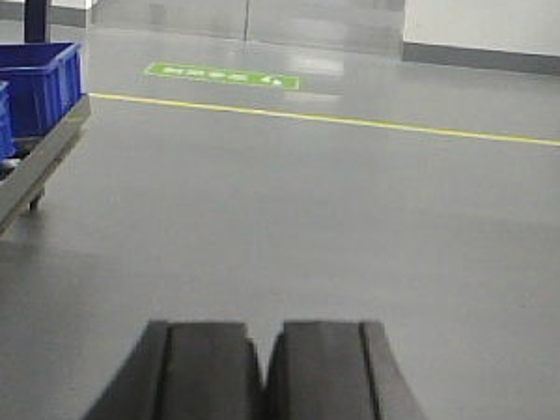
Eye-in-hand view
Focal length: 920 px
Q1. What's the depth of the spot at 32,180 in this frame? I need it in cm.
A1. 195.5 centimetres

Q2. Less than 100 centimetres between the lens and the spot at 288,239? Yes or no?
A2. No

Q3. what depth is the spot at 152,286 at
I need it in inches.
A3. 87.1 inches

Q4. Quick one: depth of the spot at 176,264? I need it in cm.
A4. 234.0 centimetres

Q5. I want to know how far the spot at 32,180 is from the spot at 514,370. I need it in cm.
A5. 110.1 centimetres

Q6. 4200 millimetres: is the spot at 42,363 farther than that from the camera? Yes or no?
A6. No

